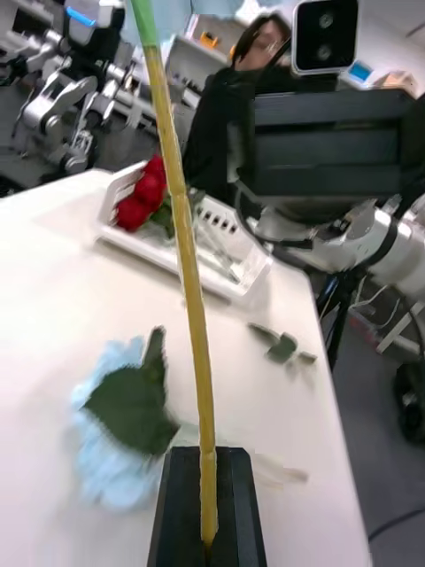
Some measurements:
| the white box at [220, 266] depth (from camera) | 83.9 cm. |
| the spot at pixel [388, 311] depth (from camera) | 338.2 cm. |
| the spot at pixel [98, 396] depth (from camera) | 29.3 cm. |
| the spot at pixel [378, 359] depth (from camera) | 257.2 cm. |
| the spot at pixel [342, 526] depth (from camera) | 41.0 cm. |
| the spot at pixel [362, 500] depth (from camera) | 146.7 cm. |
